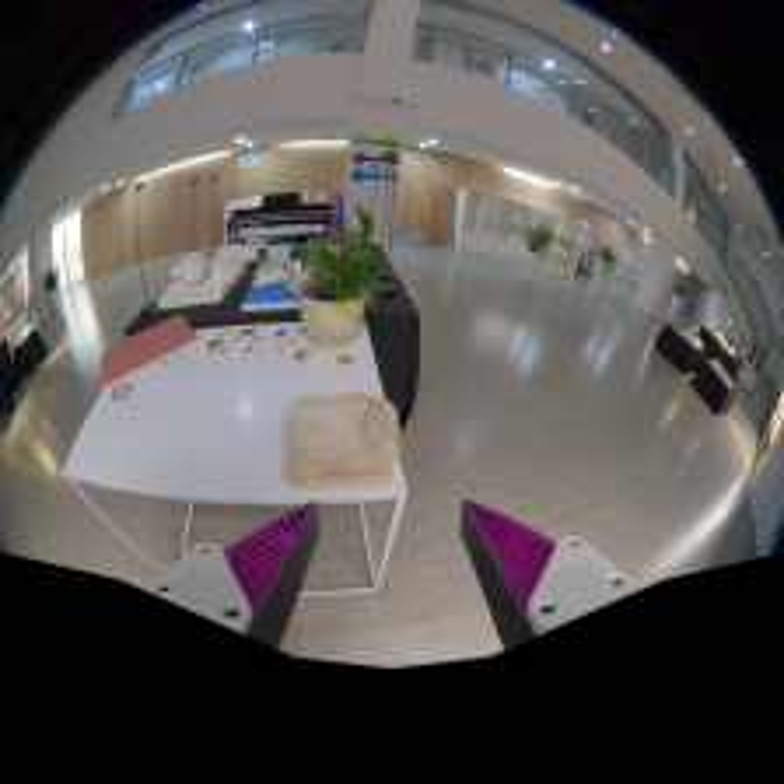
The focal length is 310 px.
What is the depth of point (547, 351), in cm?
277.2
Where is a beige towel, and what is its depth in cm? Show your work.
Position in the image: (351, 439)
Edge pixels: (287, 442), (395, 438)
Size in the image = sqrt((395 - 287)**2 + (442 - 438)**2) = 108 px
Actual size ~ 20.0 cm
Depth = focal length * actual size / size in the image = 310 * 20.0 / 108 = 57.4 cm
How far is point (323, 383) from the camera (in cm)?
69.3
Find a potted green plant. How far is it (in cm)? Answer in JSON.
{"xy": [344, 267], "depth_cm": 68.3}
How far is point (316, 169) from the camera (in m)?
4.299
